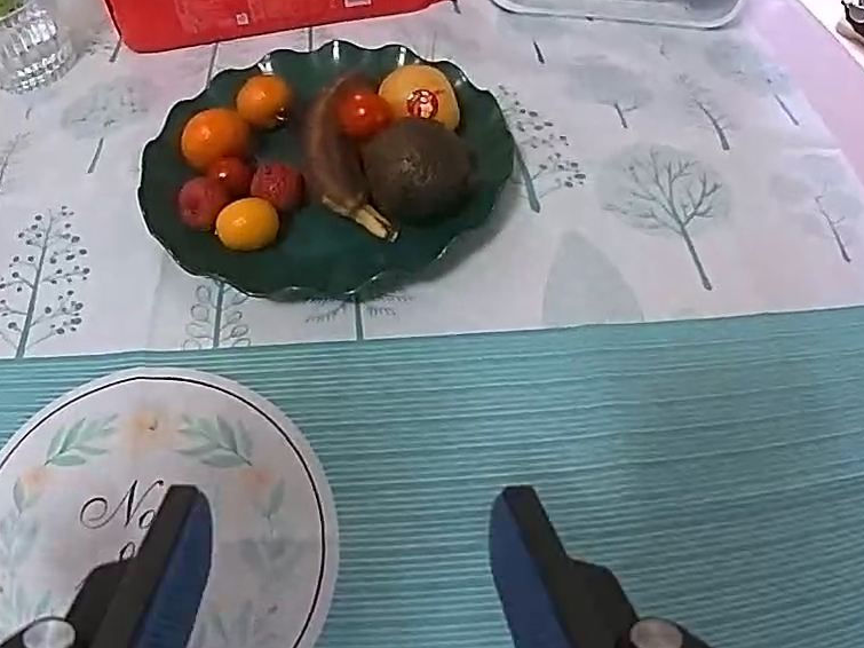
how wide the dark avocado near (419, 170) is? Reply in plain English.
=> My estimate is 6.1cm.
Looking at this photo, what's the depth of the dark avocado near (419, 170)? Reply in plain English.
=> Roughly 37.8cm.
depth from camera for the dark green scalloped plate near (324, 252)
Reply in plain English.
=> Roughly 41.2cm.
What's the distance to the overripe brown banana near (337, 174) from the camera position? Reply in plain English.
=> Roughly 40.4cm.
